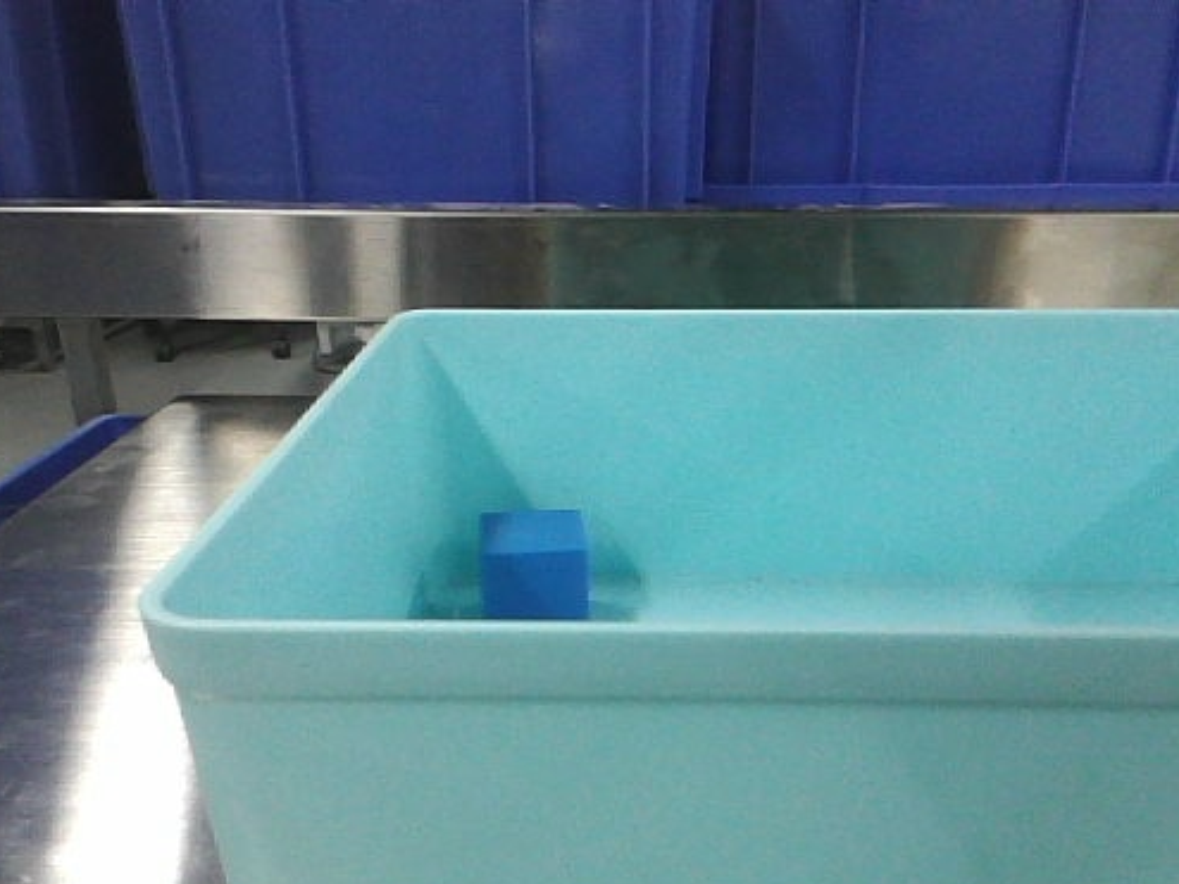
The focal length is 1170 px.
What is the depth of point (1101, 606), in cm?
41.8
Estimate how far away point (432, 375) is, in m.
0.41
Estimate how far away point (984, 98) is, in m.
0.77
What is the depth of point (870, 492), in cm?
41.9
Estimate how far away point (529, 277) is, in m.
0.63
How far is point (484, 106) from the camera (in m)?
0.68
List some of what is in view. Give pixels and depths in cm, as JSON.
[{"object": "stainless steel shelf rack", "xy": [170, 265], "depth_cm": 63.4}, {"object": "blue foam cube", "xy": [537, 563], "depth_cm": 37.6}]
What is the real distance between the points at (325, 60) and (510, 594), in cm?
44.1
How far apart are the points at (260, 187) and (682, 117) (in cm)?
25.4
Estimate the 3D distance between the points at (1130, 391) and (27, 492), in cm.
119.2
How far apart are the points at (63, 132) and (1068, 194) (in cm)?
63.3
